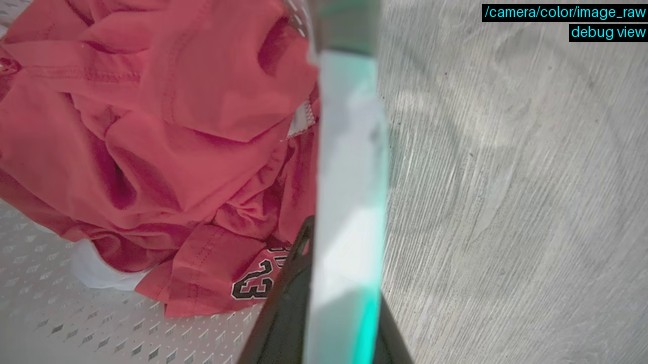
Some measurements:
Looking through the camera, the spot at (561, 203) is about 19.2 cm away.
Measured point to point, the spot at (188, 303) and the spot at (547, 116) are 31.2 cm apart.
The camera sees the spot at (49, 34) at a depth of 15.4 cm.
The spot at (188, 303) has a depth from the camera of 19.8 cm.
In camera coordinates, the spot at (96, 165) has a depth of 16.8 cm.
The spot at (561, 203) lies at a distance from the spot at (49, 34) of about 39.5 cm.
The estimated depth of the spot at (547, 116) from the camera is 17.7 cm.
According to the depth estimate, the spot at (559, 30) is 15.9 cm from the camera.
